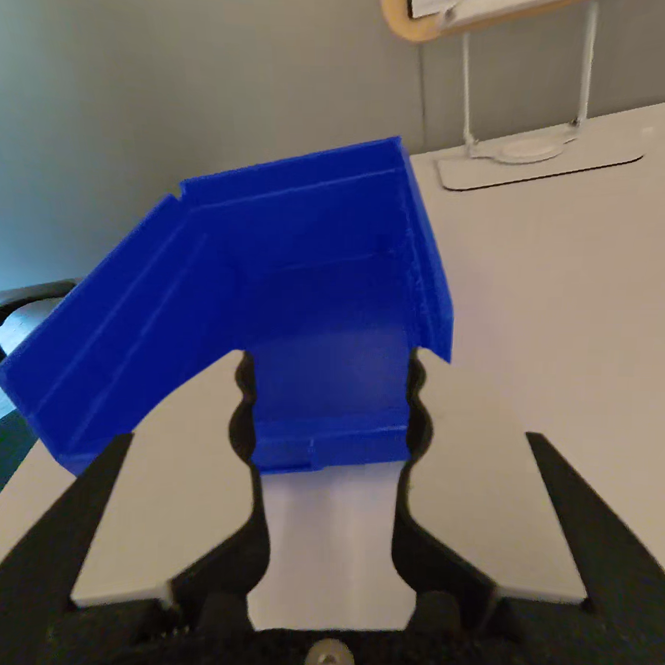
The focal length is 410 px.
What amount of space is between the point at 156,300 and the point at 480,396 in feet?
0.930

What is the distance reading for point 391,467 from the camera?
0.738 ft

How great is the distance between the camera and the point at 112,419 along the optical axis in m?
0.248

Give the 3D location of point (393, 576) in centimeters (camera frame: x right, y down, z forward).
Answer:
(2.9, 11.4, 17.6)

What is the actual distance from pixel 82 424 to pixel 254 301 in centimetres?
21.1

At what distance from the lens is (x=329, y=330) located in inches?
13.52

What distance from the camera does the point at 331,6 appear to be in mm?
597

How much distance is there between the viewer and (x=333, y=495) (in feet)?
0.711

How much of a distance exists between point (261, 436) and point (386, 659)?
14.9 cm

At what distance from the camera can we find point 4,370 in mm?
194

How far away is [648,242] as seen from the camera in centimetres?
35.6

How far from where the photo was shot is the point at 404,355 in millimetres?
299

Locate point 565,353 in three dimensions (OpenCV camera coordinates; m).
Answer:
(0.155, 0.016, 0.271)

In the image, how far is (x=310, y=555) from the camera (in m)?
0.192

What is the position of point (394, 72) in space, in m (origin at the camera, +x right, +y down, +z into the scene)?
(0.087, -0.356, 0.632)
